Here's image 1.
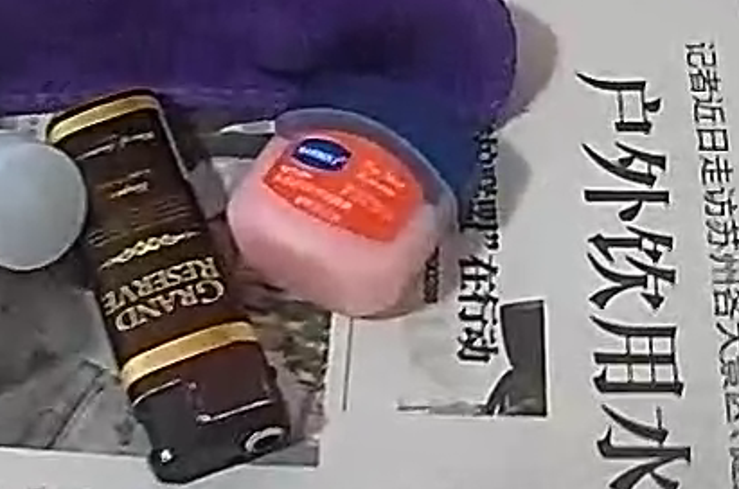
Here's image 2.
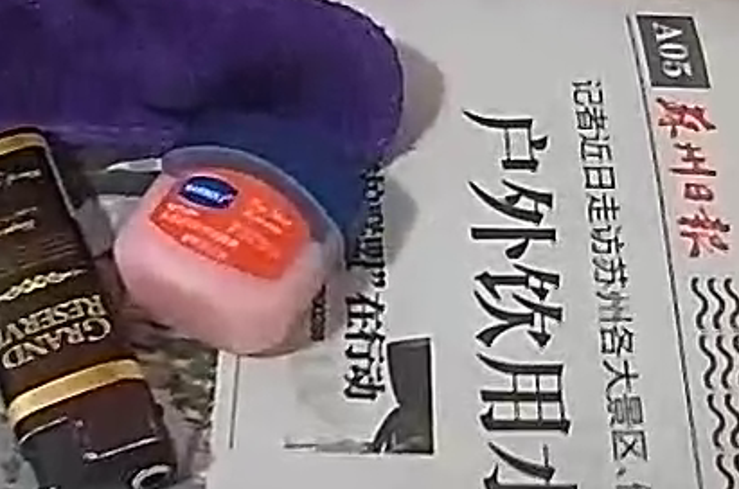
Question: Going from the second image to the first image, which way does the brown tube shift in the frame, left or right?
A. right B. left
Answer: A.

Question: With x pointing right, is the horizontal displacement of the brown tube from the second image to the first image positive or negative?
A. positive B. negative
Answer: A.

